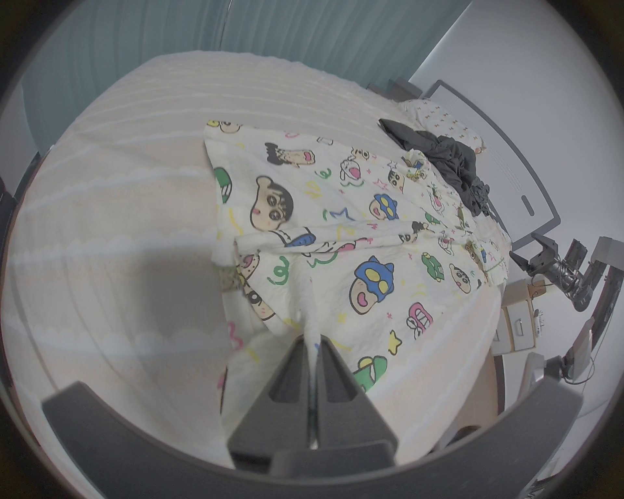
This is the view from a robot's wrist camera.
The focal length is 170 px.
Roughly how far is the surface at (459, 266) from the surface at (448, 156) in the actual scene?
A) 243 mm
B) 129 mm
C) 456 mm
D) 69 mm
-> C
Am I right that the surface at (357, 261) is closer to the camera than the surface at (448, 156), or not?
A) Yes
B) No
-> A
Who's closer to the camera, the surface at (190, 150) or the surface at (322, 299)?
A) the surface at (322, 299)
B) the surface at (190, 150)
-> A
Of the surface at (452, 351) and the surface at (459, 266), which is a longer way from the camera?
A) the surface at (452, 351)
B) the surface at (459, 266)
-> B
Between the surface at (322, 299) and the surface at (190, 150), how far is it?
A) 112 mm
B) 210 mm
-> B
Range to the surface at (393, 189)?
A) 243 mm
B) 512 mm
-> A
Let me check the distance from the surface at (393, 189) to the surface at (452, 351).
A) 510 mm
B) 249 mm
C) 1048 mm
D) 121 mm
-> B
